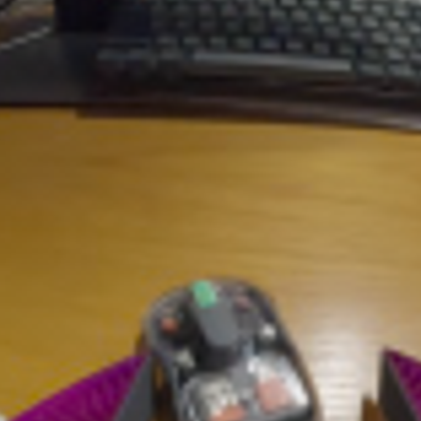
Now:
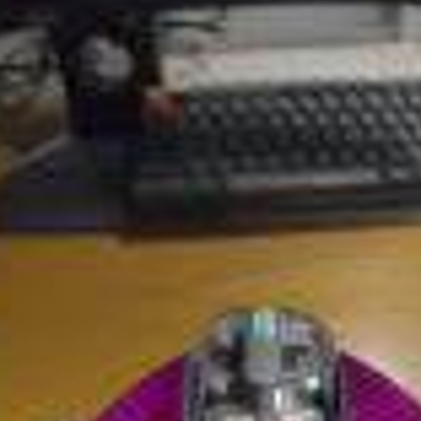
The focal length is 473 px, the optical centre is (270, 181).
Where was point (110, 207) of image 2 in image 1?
[74, 85]
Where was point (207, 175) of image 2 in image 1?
[174, 49]
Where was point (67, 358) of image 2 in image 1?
out of view
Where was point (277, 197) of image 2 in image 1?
[242, 76]
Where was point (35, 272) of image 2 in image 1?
out of view
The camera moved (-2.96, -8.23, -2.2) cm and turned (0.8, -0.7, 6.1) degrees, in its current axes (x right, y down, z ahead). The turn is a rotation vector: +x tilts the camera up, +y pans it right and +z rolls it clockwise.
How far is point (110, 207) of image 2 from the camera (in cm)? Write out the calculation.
Match in image 1: (74, 85)
Lens distortion: too large to triangulate
Depth by eye ≈ 40.0 cm
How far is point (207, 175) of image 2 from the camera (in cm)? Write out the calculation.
Match in image 1: (174, 49)
Lens distortion: too large to triangulate
Depth by eye ≈ 36.7 cm
